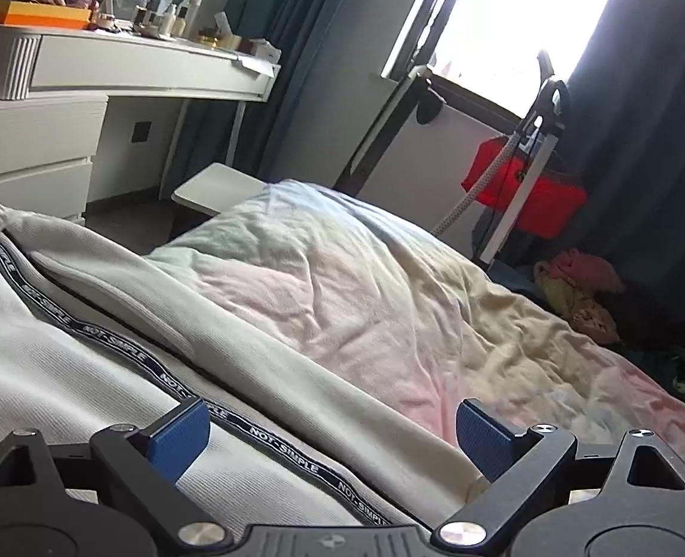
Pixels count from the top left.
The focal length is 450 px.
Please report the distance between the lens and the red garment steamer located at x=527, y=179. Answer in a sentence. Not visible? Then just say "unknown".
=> The depth of the red garment steamer located at x=527, y=179 is 107.3 centimeters.
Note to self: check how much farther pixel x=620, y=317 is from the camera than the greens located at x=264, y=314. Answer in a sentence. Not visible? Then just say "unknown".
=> unknown
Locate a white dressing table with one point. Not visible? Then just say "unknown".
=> x=90, y=60
